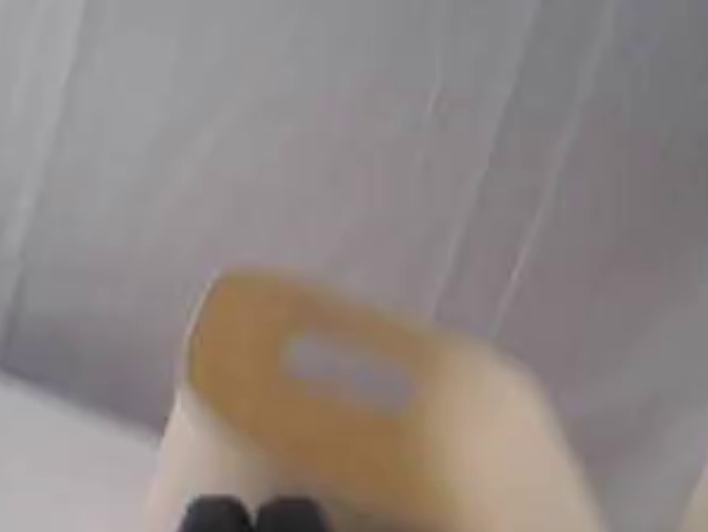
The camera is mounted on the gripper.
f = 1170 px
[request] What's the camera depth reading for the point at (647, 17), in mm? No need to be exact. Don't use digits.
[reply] Seven hundred eighteen millimetres.
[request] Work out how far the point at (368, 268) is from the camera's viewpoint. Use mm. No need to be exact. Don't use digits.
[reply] Seven hundred sixty-one millimetres.
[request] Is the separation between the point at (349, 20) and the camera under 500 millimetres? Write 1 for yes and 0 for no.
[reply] 0
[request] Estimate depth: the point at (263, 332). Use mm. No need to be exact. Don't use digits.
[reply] Six hundred seventeen millimetres.
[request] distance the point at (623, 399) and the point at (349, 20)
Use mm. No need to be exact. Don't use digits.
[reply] Two hundred ninety-nine millimetres.
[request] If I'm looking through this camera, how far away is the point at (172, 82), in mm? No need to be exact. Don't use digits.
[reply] Seven hundred thirty-four millimetres.
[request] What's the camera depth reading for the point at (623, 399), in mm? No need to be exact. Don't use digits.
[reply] Seven hundred seventy-seven millimetres.
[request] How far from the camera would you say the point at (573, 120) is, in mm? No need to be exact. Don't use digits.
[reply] Seven hundred thirty-three millimetres.
